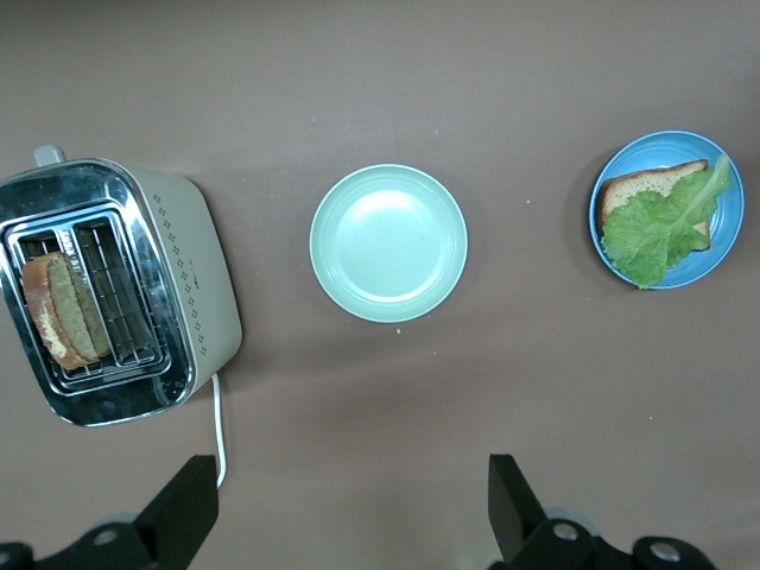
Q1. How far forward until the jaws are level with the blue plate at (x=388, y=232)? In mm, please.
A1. 437

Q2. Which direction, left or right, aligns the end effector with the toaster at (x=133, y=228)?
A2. left

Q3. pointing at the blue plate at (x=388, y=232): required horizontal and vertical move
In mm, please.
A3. right: 16, up: 98

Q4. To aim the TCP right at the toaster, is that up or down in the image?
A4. up

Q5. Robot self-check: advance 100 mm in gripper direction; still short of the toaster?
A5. Yes.

